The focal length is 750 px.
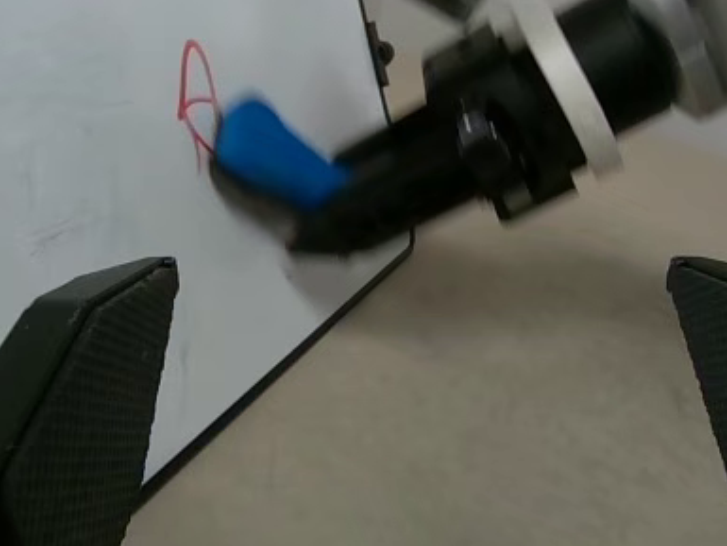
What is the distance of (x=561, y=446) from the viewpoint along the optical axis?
27.3cm

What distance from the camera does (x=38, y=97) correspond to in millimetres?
188

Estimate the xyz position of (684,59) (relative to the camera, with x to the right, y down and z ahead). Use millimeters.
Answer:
(99, -66, 227)

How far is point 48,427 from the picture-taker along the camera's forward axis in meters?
0.066

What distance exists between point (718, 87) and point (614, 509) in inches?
5.52

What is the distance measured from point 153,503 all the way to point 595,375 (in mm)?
186

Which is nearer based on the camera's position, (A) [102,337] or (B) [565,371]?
(A) [102,337]

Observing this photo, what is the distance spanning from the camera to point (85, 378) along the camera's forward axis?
7.3 cm

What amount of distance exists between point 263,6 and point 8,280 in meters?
0.151

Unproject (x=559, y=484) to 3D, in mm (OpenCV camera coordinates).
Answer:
(66, 71, 256)

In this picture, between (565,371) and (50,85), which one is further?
(565,371)

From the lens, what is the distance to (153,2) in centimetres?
22.7

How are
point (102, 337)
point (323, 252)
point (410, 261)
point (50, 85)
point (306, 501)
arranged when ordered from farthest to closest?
point (410, 261) > point (323, 252) > point (306, 501) > point (50, 85) > point (102, 337)

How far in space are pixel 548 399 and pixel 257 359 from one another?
0.116 metres

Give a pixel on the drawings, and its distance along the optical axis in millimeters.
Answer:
(197, 93), 241 millimeters

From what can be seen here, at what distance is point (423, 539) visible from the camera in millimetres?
224

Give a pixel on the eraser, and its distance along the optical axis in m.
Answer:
(274, 157), 0.248 m

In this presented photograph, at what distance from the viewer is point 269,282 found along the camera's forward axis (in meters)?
0.264

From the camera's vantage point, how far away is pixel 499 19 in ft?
0.737
